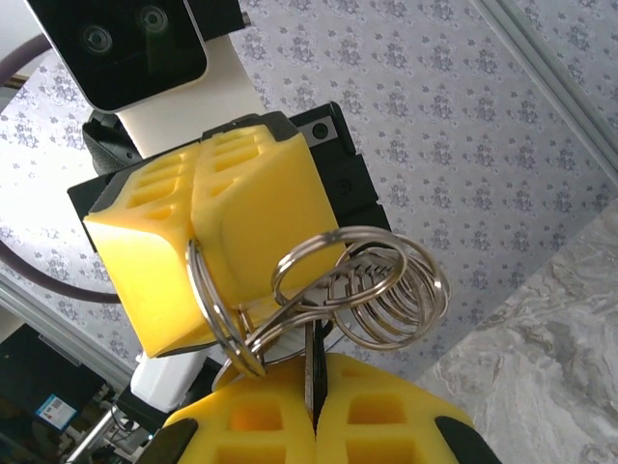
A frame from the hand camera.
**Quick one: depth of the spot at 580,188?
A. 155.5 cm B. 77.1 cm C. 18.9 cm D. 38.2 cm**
B. 77.1 cm

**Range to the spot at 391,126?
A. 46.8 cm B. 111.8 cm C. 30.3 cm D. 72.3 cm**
D. 72.3 cm

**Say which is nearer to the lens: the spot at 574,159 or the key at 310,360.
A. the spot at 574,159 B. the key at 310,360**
B. the key at 310,360

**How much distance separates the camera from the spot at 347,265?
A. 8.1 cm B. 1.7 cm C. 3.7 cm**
A. 8.1 cm

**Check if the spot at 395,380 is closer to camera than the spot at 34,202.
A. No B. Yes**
B. Yes

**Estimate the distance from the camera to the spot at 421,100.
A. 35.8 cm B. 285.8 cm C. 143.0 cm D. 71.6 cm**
D. 71.6 cm

